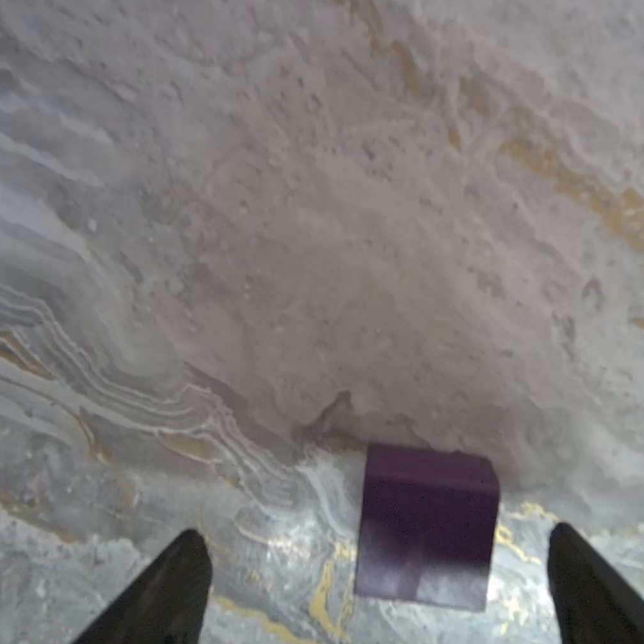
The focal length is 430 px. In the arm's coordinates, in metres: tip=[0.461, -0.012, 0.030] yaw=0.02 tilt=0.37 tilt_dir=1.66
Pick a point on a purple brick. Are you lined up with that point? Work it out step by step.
Purple brick: pixel (424, 531)
Spot straight below the gripper: (378, 545)
Gap right in the picture ≈ 0.010 m
Gap up in the picture ≈ 0.005 m
Picture right, in the arm's axes = (cos(yaw), sin(yaw)) = (cos(0.02), sin(0.02)) = (1.000, 0.020)
Picture up, in the arm's axes = (-sin(yaw), cos(yaw)) = (-0.020, 1.000)
Move = gap right · picture right + gap up · picture up = 0.010 · (1.000, 0.020) + 0.005 · (-0.020, 1.000) = (0.010, 0.005) m
Target = tip + move = (0.461, -0.012) + (0.010, 0.005) = (0.471, -0.007) m
Length of the move = √(0.010² + 0.005²) = 0.011 m
Lined up (within 0.02 m)? 0.011 < 0.02, so yes
